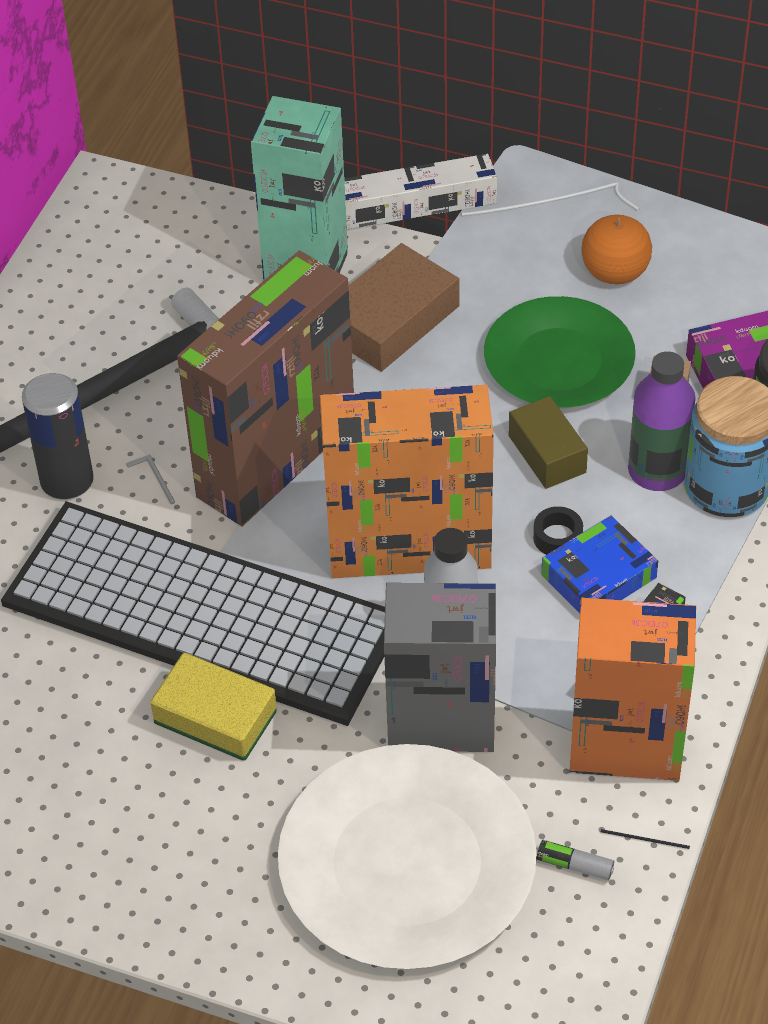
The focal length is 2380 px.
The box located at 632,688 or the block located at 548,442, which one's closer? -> the box
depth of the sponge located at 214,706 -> about 214 cm
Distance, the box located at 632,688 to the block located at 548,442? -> about 38 cm
